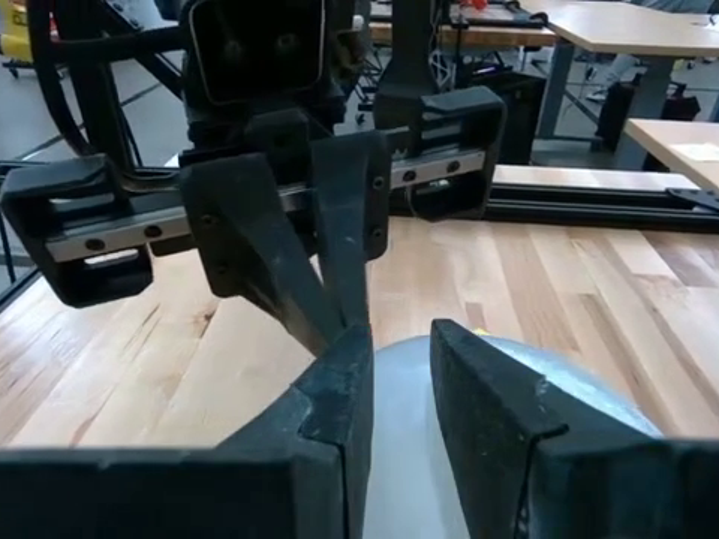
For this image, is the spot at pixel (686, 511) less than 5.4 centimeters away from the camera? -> Yes.
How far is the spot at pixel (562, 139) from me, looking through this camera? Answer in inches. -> 117.2 inches.
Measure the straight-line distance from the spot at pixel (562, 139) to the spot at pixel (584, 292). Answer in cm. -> 284.8 centimeters.
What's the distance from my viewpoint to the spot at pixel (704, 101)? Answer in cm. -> 295.9 centimeters.
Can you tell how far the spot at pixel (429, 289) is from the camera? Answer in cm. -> 45.6 centimeters.
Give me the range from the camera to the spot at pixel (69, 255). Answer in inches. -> 6.7 inches.
